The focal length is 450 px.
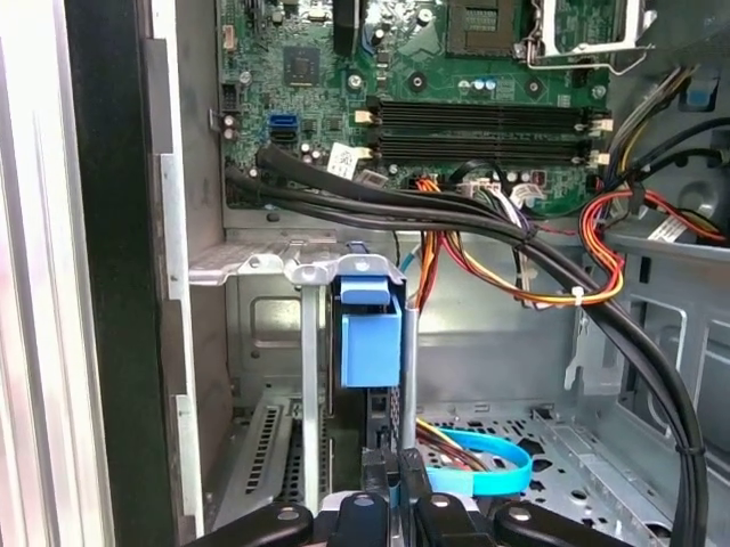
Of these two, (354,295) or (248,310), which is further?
(248,310)

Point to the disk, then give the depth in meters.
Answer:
(371, 343), 0.159 meters

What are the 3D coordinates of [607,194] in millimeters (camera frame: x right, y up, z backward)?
(145, 50, -268)

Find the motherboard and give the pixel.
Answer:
(456,68)

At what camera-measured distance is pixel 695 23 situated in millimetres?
231

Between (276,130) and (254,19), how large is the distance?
0.209ft

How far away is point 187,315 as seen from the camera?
5.63 inches

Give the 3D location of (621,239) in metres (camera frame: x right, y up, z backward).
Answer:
(0.154, 0.023, -0.269)

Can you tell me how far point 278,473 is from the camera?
230 mm

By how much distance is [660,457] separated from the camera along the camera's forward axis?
0.800 ft

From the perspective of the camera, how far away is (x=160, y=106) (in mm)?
130

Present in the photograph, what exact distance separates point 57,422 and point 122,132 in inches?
3.55

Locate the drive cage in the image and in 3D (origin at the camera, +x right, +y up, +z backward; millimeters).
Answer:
(268,268), at (-32, 3, -151)

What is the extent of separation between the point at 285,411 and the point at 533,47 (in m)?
0.281

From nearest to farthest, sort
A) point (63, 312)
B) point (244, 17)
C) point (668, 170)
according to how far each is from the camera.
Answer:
point (63, 312) → point (244, 17) → point (668, 170)

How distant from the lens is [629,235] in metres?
0.276

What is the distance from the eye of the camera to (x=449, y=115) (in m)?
0.279

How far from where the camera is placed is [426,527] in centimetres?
9.9

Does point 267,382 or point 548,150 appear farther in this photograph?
point 267,382

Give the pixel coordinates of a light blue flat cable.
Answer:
(492, 476)

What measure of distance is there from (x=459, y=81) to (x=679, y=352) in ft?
0.647
